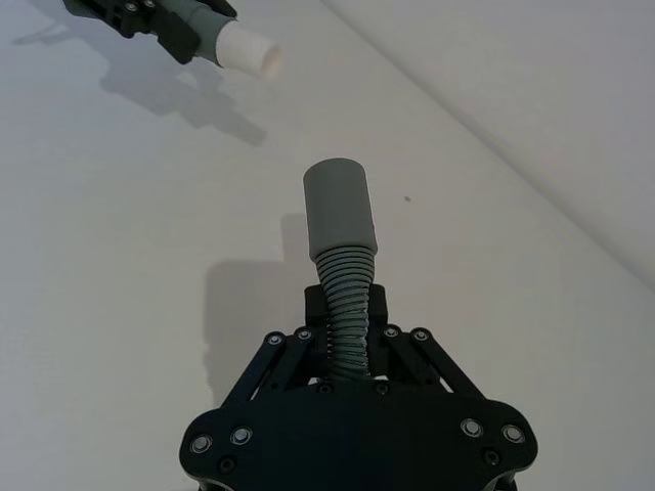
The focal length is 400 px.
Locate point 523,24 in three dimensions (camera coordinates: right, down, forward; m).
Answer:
(0.181, -0.206, 0.371)

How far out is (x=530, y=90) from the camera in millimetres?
398

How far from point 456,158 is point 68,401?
1.252 feet

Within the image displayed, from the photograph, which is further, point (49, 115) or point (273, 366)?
point (49, 115)

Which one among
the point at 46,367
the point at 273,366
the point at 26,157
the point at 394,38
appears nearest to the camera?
the point at 273,366

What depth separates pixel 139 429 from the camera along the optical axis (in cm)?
21.6

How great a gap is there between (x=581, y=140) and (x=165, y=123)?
15.23 inches

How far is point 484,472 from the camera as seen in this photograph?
0.314ft

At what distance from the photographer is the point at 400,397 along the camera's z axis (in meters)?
0.115

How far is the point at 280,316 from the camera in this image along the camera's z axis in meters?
0.269

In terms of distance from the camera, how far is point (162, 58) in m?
0.369

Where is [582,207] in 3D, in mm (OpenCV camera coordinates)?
(269, -40, 423)

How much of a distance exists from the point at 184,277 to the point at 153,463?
0.110 m

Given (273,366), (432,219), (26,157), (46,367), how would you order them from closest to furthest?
(273,366) → (46,367) → (26,157) → (432,219)

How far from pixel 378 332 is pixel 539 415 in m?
0.212

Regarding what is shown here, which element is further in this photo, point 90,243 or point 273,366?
point 90,243

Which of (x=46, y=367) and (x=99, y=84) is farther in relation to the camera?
(x=99, y=84)

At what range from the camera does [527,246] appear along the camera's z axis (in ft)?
1.241

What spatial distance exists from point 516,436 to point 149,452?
19.0 centimetres

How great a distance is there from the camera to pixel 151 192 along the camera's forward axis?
0.961ft

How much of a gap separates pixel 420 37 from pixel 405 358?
42.7 cm

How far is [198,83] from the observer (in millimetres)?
366

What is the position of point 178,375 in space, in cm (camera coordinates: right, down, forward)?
(-8.9, 7.7, 23.6)
